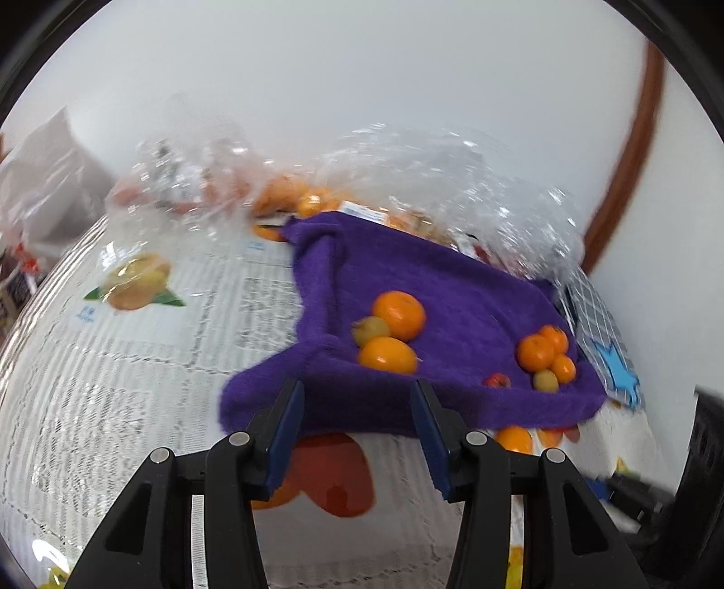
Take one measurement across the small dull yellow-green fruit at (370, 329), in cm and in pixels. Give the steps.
Actual size: about 2.4 cm
Opposite edges: (353, 337), (385, 323)
Apparent size = sqrt((385 - 353)^2 + (337 - 323)^2) = 35 px
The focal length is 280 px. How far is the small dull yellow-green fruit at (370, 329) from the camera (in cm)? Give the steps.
Distance = focal length * actual size / apparent size = 280 * 2.4 / 35 = 19.2 cm
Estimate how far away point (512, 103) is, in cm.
33.2
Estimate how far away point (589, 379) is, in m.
0.241
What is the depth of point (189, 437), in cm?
11.1
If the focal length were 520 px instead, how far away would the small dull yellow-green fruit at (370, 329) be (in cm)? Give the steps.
Distance = focal length * actual size / apparent size = 520 * 2.4 / 35 = 35.7 cm
